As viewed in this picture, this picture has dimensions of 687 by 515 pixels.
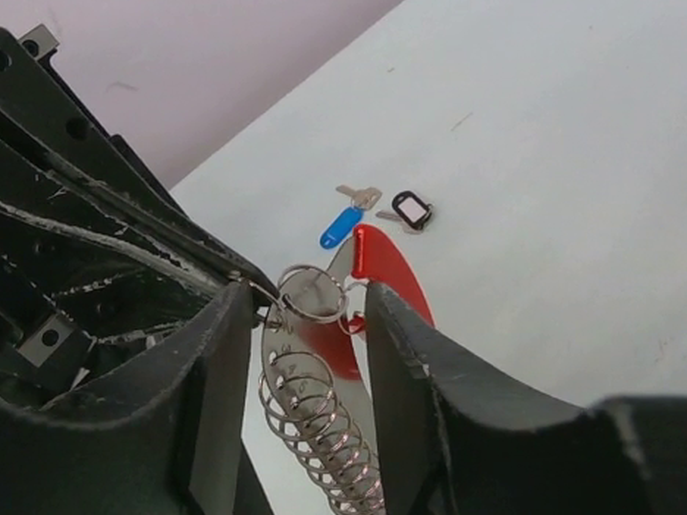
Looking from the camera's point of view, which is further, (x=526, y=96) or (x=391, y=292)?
(x=526, y=96)

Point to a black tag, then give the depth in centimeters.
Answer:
(410, 212), 48.6 centimeters

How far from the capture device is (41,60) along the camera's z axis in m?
0.19

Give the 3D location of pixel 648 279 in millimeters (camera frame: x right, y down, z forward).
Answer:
(191, 13, 371)

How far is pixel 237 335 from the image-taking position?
0.12 meters

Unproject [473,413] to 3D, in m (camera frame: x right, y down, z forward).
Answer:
(0.015, 0.018, 0.070)

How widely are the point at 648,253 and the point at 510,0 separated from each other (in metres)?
0.35

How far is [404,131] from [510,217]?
0.16 m

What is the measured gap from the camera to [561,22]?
543 mm

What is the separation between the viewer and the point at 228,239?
0.58 meters

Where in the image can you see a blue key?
[341,228]

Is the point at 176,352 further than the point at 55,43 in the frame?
No

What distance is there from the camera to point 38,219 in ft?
0.53

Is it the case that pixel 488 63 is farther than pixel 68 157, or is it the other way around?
pixel 488 63

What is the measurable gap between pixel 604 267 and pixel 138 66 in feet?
1.75

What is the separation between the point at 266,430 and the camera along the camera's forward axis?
433 mm

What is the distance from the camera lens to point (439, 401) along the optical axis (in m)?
0.08

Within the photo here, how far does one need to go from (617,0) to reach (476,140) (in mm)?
191

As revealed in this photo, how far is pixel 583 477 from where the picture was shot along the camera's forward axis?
0.133 feet
